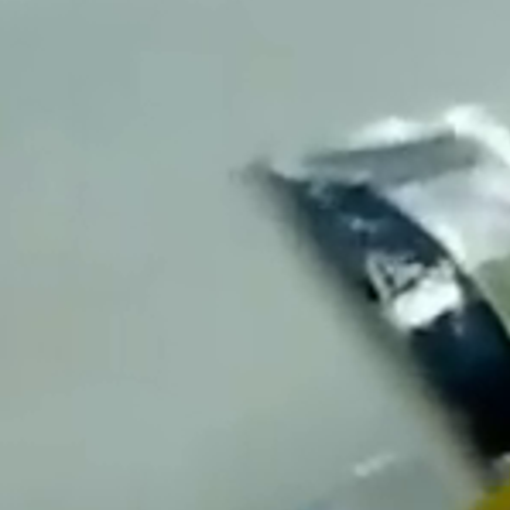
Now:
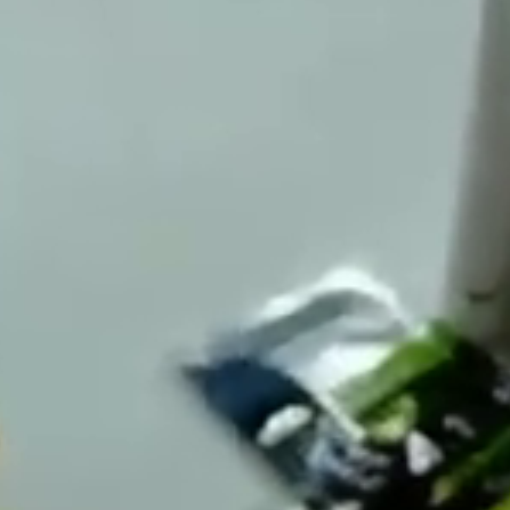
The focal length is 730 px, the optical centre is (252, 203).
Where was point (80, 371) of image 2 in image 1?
[100, 139]
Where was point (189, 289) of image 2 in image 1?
[265, 71]
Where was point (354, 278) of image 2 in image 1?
[481, 128]
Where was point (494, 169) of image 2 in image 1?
out of view
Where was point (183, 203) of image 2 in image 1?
out of view
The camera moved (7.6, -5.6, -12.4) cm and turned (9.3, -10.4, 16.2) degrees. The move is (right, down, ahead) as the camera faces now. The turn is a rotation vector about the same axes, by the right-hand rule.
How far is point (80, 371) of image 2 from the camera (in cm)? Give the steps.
Match in image 1: (100, 139)
Lens distortion: too large to triangulate
Depth ≈ 33.0 cm
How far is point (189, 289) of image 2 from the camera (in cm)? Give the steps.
Match in image 1: (265, 71)
Lens distortion: small
Without the rotation = (265, 71) rotated by (-9.3, 10.4, -16.2) degrees = (376, 171)
Disparity in x = 376 - 189 = 187 px
Pixels from centre = 376 - 252 = 124 px
Depth = (focal length * move right - pixels from centre * move ahead) / disparity = (730 * 7.6 - 124 * (-12.4)) / 187 = (5548 - (-1537.6)) / 187 = 7085.6 / 187 = 37.9 cm
